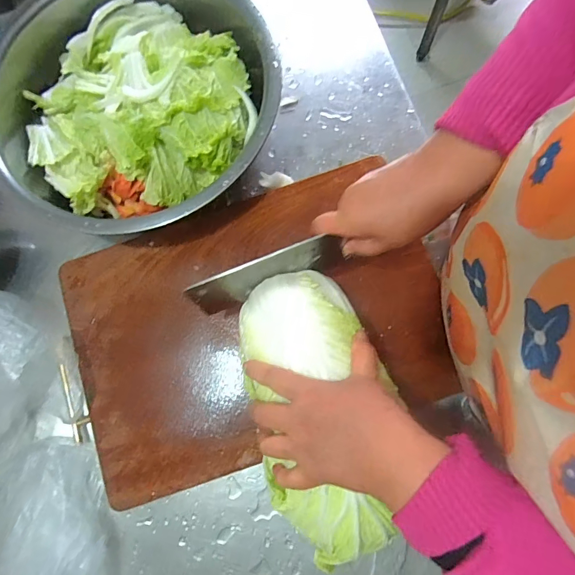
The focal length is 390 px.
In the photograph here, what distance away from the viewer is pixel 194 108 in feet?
1.56

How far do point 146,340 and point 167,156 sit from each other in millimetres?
238

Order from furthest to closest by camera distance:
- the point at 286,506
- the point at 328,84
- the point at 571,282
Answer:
the point at 328,84 > the point at 286,506 > the point at 571,282

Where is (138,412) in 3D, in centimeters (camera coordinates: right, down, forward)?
(-18.8, 15.6, 49.3)

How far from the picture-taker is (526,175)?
0.23m

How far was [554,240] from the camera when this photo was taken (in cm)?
20.8

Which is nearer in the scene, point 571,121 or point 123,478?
point 571,121

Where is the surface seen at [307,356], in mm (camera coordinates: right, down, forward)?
(18, 64, 373)

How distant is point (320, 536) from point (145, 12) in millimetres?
672

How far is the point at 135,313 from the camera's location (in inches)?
19.99

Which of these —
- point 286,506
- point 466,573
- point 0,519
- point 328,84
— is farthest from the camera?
point 328,84

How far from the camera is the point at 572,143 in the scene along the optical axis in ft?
0.67

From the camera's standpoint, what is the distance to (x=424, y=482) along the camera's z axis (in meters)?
0.27

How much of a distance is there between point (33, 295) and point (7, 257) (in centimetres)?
8.9

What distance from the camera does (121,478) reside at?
1.553 feet

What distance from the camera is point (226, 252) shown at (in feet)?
1.72

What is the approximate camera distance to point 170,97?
1.513 ft

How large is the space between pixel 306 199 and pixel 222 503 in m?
0.40

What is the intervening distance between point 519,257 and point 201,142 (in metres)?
0.38

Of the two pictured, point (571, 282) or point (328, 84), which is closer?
point (571, 282)

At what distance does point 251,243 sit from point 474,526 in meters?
0.38

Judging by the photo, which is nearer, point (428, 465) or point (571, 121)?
point (571, 121)

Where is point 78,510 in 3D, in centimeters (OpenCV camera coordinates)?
(-24.0, 25.5, 45.0)
